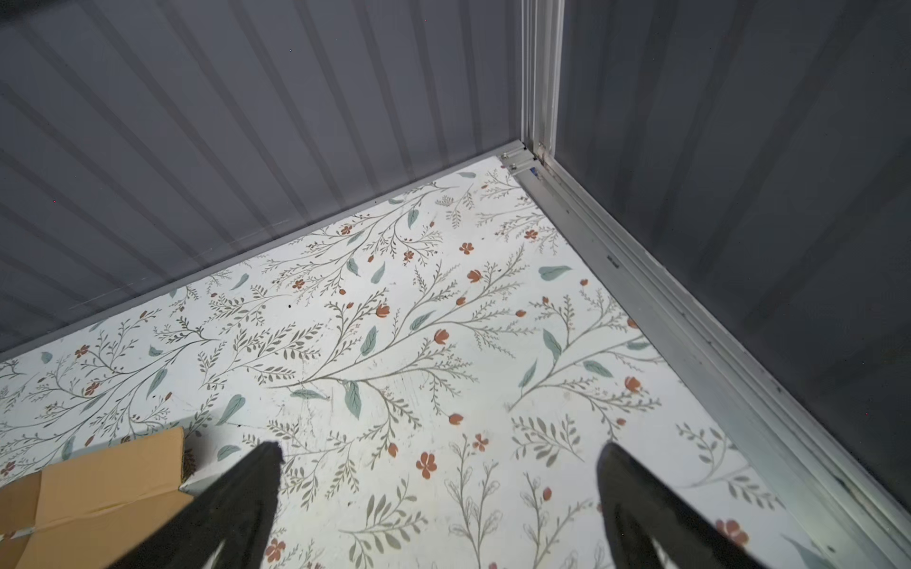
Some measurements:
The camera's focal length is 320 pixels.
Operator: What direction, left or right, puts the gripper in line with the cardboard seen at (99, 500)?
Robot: left
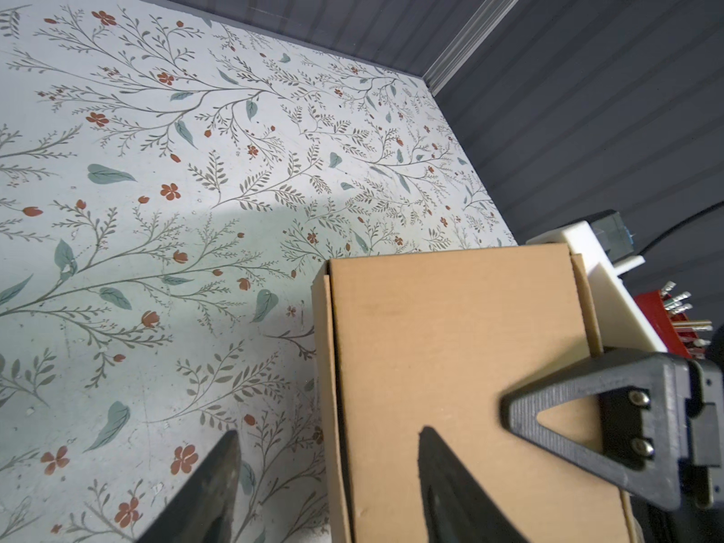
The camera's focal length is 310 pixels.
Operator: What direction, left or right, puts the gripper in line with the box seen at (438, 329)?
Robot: right
